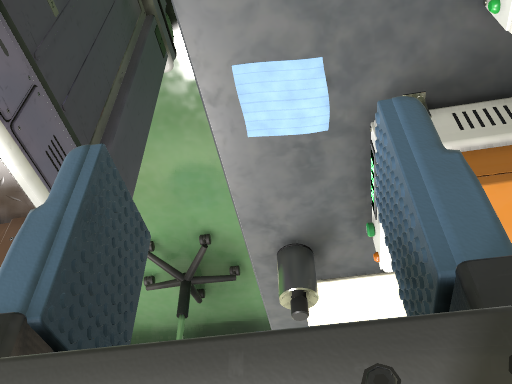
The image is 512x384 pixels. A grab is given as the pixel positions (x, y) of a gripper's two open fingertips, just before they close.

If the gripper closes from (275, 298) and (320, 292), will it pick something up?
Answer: Yes

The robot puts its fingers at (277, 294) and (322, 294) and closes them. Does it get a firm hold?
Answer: Yes

